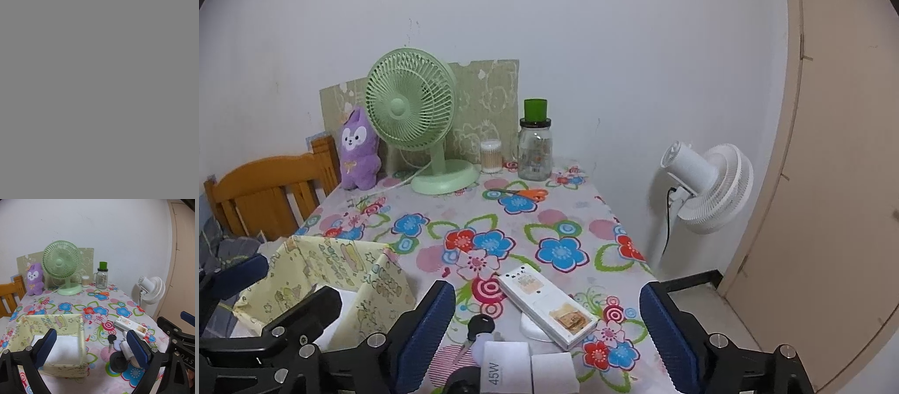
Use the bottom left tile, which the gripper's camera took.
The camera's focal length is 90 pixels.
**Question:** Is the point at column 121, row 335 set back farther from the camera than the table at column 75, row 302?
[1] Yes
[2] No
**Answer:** 2

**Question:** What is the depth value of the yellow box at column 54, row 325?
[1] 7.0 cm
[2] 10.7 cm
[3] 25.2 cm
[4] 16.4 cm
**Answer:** 3

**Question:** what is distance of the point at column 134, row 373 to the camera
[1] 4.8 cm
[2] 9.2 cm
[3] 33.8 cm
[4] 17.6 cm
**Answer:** 4

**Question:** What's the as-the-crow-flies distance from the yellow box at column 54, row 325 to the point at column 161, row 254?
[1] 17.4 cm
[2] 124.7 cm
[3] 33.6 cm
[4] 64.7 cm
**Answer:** 2

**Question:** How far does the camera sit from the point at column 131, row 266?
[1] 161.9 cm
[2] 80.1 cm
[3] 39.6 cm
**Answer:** 2

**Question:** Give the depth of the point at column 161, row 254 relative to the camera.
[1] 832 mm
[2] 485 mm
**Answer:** 1

